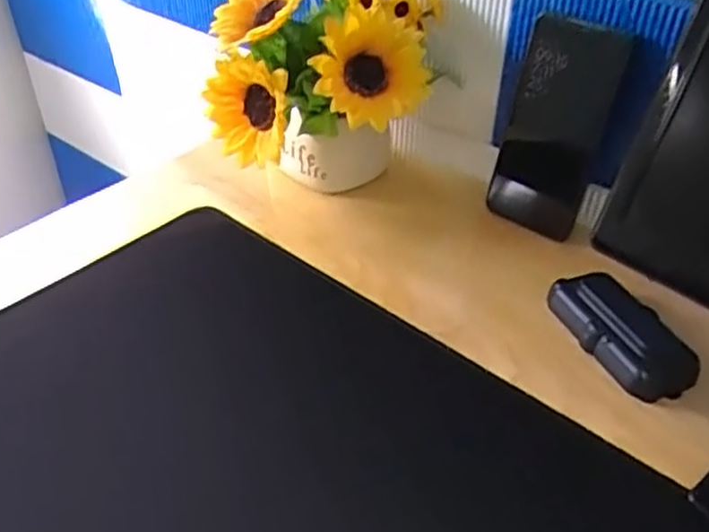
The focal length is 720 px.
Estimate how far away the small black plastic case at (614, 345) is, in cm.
48.7
